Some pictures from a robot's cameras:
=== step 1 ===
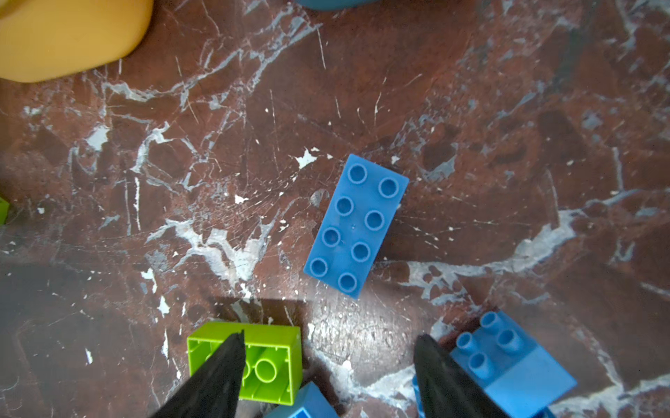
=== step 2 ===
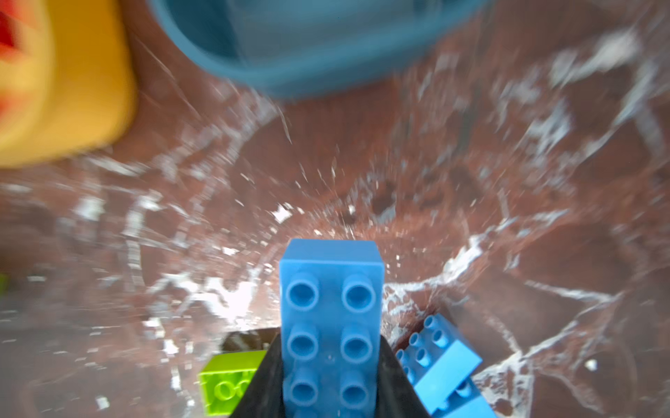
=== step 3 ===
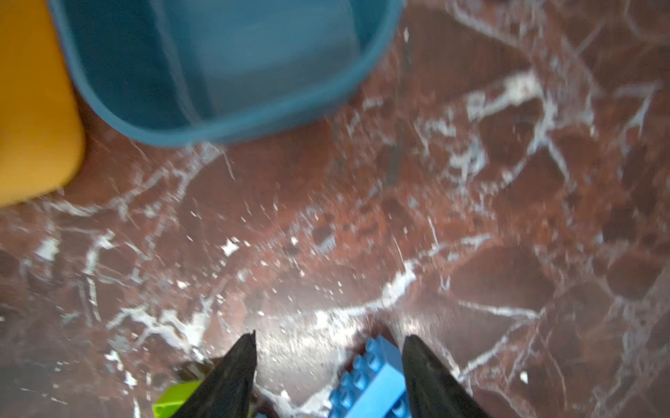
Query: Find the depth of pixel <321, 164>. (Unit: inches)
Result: 7
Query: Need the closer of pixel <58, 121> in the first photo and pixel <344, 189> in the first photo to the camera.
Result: pixel <344, 189> in the first photo
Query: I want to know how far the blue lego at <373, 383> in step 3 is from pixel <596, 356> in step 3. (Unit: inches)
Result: 7
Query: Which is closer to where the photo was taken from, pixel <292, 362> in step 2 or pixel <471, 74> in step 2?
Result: pixel <292, 362> in step 2
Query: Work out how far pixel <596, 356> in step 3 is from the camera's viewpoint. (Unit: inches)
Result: 7
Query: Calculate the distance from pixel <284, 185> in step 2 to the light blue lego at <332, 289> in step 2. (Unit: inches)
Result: 5
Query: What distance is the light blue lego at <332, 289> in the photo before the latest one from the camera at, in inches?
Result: 3
